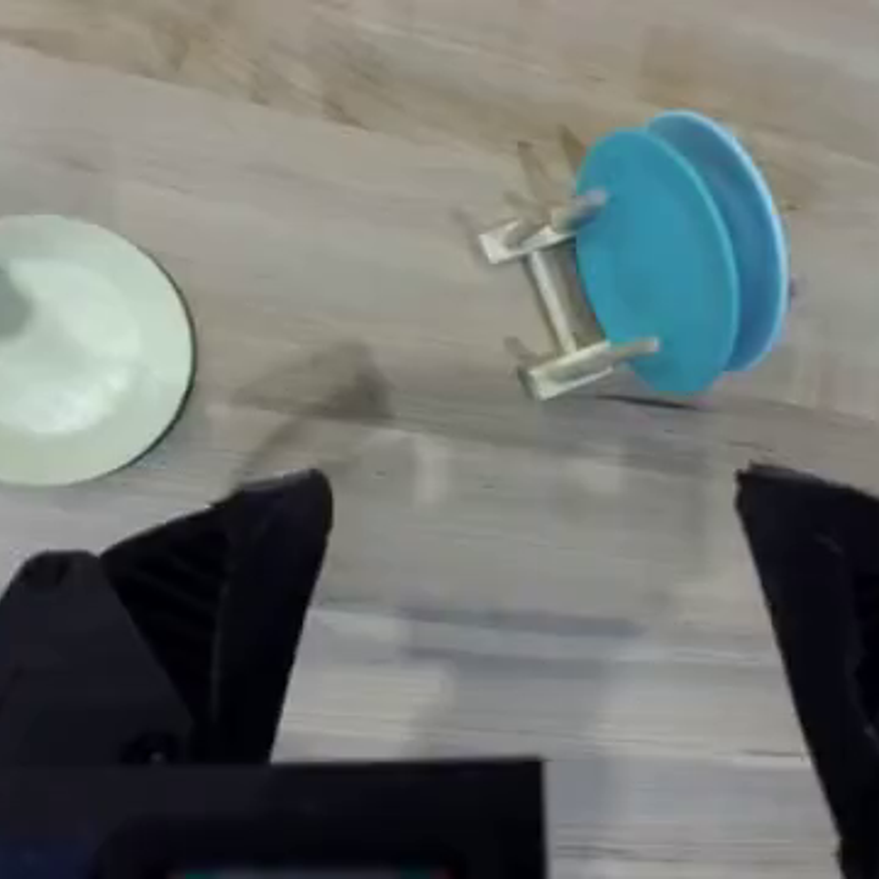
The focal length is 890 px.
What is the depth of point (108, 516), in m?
0.39
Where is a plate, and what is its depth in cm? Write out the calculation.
Pixel: (42, 330)
Endpoints: (43, 216), (43, 484)
Size in pixels = 484 - 216 = 268 px
Actual size ≈ 11.4 cm
Depth = focal length · actual size / size in pixels = 890 · 11.4 / 268 = 37.9 cm
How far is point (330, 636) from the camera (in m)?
0.41
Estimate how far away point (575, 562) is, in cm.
44.2
